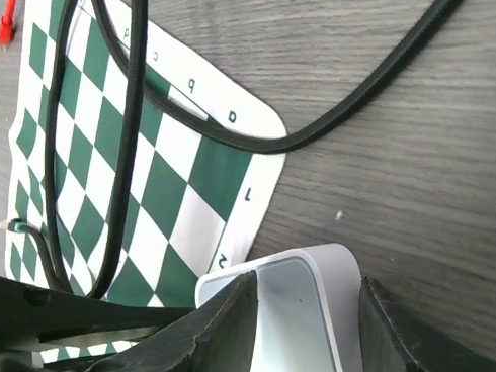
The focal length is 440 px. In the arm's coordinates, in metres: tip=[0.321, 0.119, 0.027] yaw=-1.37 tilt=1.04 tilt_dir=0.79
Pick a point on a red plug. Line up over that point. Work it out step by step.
Red plug: pixel (6, 24)
Where the gripper would land: (302, 285)
Error right in the picture: about -0.369 m
Error up in the picture: about 0.181 m
Picture right, in the arm's axes = (cos(yaw), sin(yaw)) = (cos(-1.37), sin(-1.37)) = (0.199, -0.980)
Picture up, in the arm's axes = (-sin(yaw), cos(yaw)) = (0.980, 0.199)
Move = error right * picture right + error up * picture up = -0.369 * (0.199, -0.980) + 0.181 * (0.980, 0.199) = (0.104, 0.398) m
Goal = tip + move = (0.321, 0.119) + (0.104, 0.398) = (0.425, 0.517) m
Distance to move = sqrt(0.104^2 + 0.398^2) = 0.411 m
Lined up already (within 0.02 m)? 0.411 >= 0.02, so no
